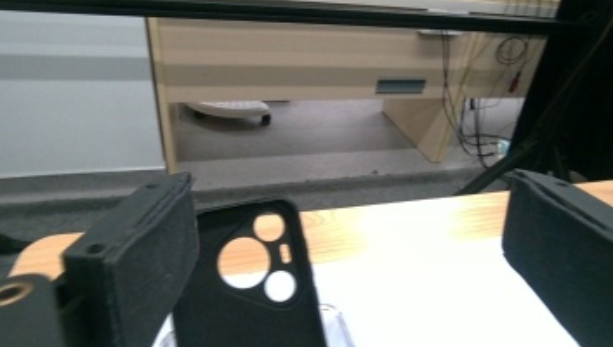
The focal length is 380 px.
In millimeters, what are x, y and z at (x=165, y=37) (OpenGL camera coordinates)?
(-445, 432, -1186)

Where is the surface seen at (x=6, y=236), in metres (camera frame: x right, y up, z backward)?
(-0.871, -0.184, -1.098)

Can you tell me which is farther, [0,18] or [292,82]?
[292,82]

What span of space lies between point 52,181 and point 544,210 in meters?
1.550

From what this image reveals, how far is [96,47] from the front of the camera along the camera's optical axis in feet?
3.658

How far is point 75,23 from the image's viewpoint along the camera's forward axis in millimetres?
1067

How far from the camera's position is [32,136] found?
3.966 ft

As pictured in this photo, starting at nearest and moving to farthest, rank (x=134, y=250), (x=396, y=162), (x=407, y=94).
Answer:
(x=134, y=250) → (x=407, y=94) → (x=396, y=162)

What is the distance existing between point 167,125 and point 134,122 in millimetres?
106

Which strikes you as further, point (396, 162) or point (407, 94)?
point (396, 162)

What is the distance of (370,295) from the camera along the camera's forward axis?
326mm

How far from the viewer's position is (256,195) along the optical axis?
4.708ft

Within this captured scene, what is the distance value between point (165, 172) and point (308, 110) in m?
0.944

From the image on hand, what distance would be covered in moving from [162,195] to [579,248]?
0.084 metres

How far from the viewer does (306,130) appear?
1893mm

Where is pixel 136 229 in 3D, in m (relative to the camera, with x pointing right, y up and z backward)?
(-0.030, -0.010, -0.067)

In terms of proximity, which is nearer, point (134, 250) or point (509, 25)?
point (134, 250)

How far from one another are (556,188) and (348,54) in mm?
1369

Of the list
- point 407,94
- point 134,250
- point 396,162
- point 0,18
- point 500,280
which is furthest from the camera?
point 396,162

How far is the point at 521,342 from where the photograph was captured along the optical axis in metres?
0.301

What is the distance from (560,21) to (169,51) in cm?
122.6

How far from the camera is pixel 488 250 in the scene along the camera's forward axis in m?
0.387

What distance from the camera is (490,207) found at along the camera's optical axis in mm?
486
